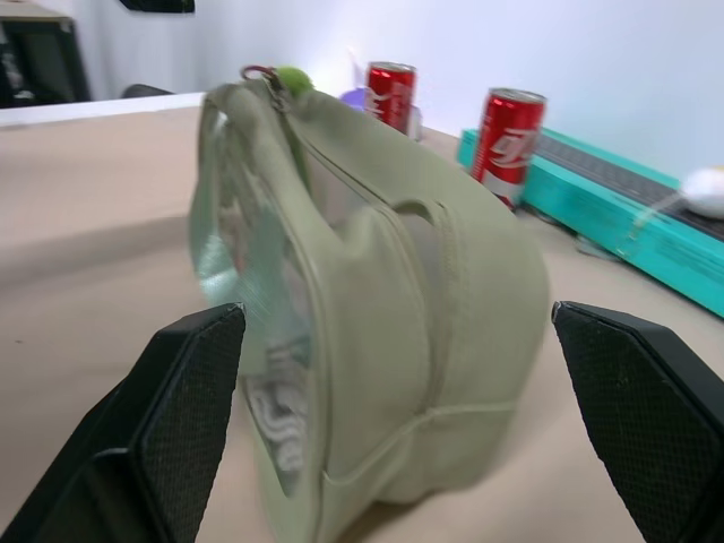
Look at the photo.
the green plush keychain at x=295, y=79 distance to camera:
0.227 m.
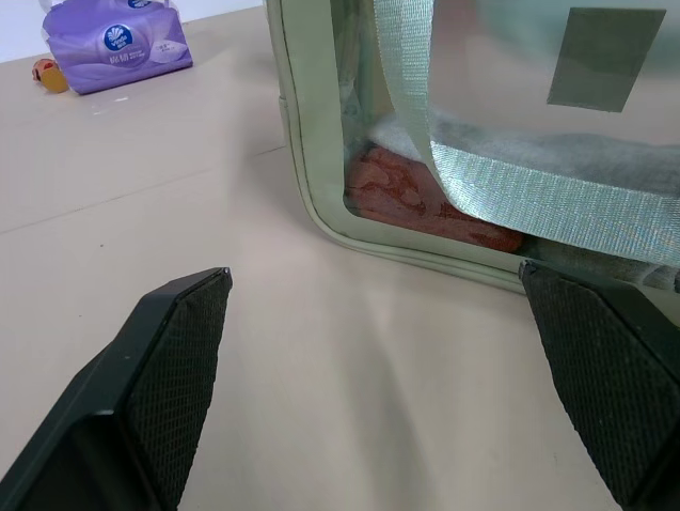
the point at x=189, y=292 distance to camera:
0.080 m.
